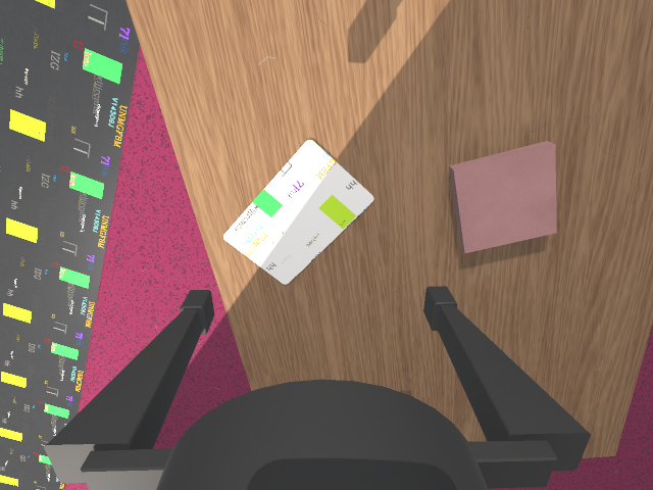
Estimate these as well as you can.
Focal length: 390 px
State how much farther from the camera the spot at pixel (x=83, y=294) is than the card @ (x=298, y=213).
Approx. 85.2 cm.
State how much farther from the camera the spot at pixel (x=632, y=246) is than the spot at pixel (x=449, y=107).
Approx. 3.5 cm.
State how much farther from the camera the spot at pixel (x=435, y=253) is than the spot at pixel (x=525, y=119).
Approx. 3.8 cm.
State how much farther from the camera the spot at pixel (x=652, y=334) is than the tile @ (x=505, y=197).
Approx. 5.4 cm.
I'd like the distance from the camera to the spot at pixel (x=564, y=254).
Approx. 24.9 cm.
